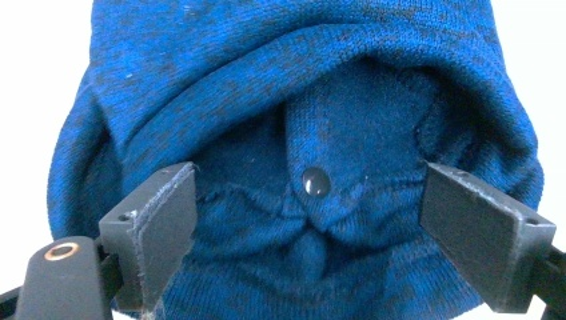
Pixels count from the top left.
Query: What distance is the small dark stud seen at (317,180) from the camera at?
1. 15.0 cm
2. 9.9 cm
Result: 2
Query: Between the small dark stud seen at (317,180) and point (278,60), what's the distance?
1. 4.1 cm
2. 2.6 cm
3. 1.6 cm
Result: 1
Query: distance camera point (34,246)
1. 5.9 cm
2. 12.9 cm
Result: 2
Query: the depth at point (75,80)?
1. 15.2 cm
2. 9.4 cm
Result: 1
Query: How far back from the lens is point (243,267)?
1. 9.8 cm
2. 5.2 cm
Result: 1
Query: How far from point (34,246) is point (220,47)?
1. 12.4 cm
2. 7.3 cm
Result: 1
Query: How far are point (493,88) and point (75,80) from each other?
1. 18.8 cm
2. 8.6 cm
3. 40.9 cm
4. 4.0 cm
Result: 1
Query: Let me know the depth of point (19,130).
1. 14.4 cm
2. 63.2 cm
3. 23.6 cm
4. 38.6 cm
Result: 1
